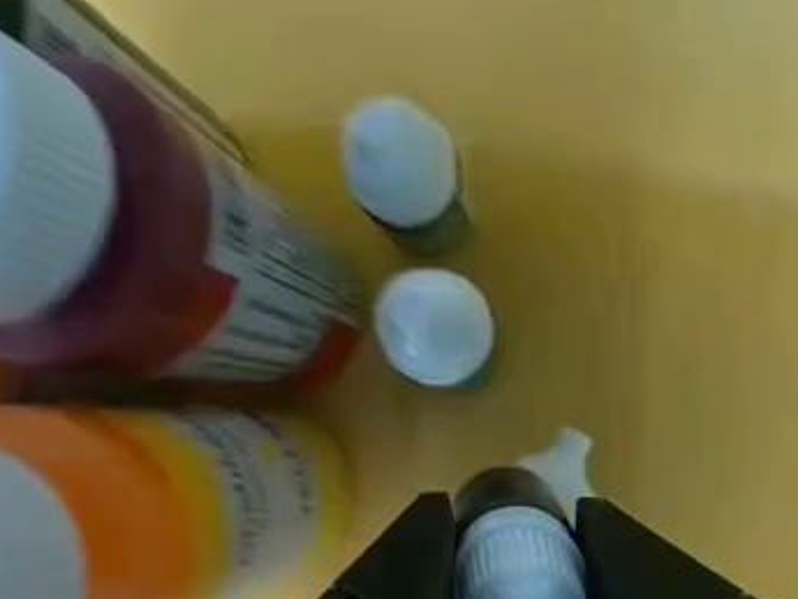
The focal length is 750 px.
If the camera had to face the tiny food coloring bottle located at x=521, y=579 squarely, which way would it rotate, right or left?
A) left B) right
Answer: B
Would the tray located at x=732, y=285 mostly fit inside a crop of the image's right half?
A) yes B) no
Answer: A
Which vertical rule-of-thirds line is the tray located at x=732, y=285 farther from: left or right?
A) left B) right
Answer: A
